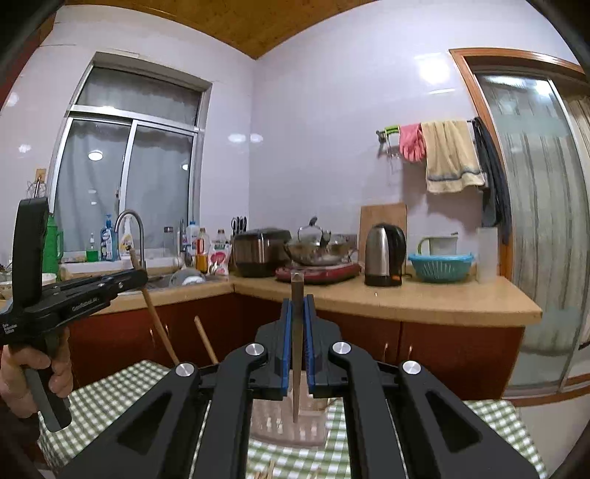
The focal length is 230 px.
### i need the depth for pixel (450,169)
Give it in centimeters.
Pixel (450,169) sits about 81.9 cm away.

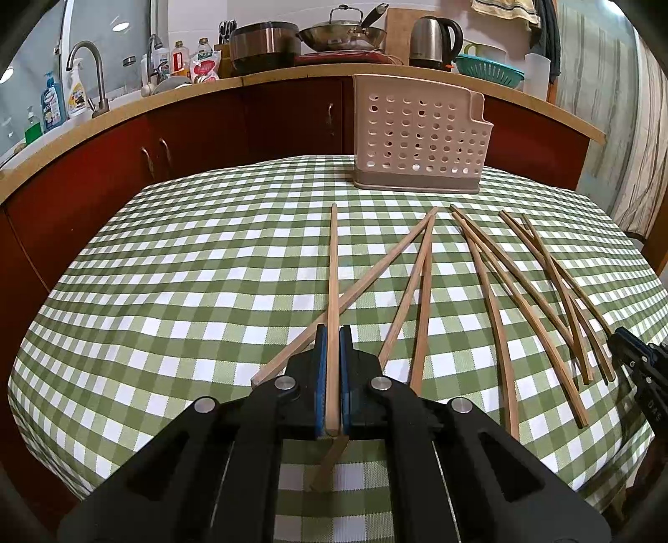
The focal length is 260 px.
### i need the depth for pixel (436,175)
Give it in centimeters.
Pixel (436,175) sits about 30.0 cm away.

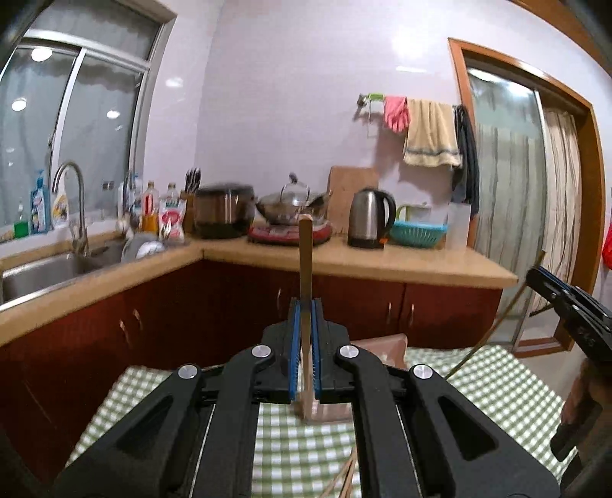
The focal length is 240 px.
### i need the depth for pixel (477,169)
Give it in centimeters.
Pixel (477,169) sits about 90.6 cm away.

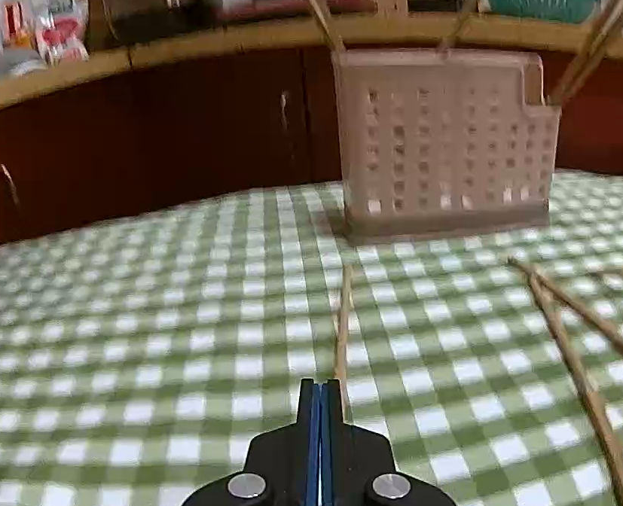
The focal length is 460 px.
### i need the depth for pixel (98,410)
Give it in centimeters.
Pixel (98,410) sits about 22.1 cm away.

